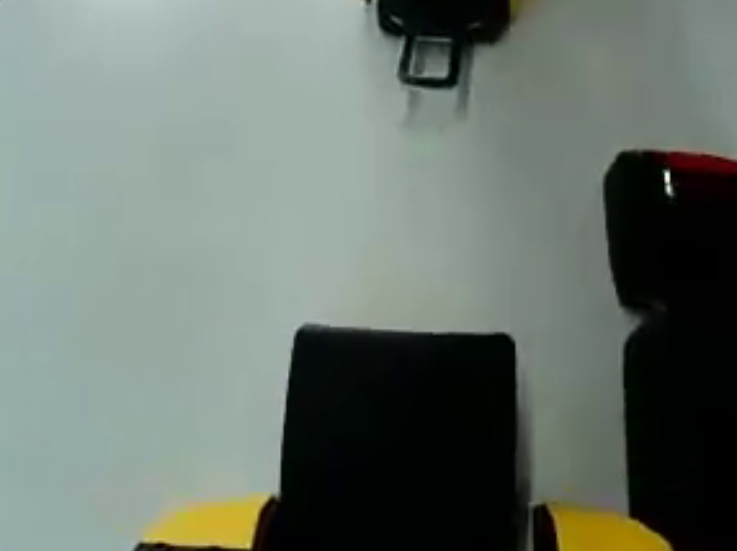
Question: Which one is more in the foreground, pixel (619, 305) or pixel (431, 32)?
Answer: Pixel (619, 305).

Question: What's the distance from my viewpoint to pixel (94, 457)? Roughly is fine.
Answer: The depth is 5 in.

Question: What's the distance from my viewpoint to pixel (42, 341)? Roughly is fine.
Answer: 6 in, roughly.

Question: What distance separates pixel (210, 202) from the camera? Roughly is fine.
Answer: Around 7 in.

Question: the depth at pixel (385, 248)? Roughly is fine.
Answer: Depth: 6 in.

